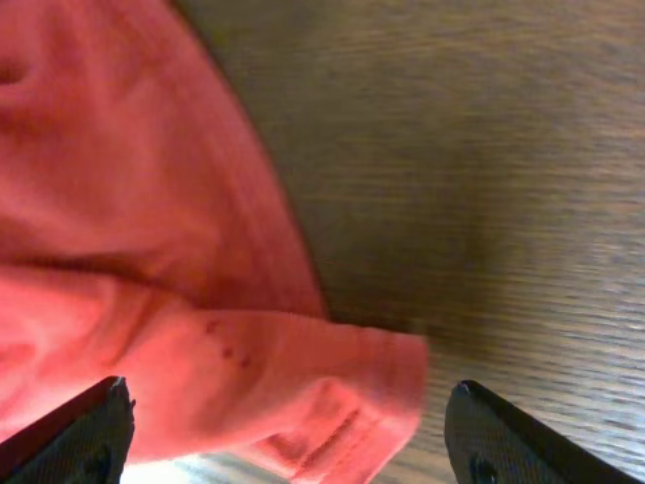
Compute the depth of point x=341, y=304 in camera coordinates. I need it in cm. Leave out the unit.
13.1

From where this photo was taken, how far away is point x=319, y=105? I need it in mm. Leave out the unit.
128

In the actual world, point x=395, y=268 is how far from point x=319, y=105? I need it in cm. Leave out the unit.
5.2

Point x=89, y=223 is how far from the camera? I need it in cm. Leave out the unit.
15.1

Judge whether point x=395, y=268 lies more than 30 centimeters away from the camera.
no

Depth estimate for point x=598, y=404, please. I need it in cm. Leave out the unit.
10.7

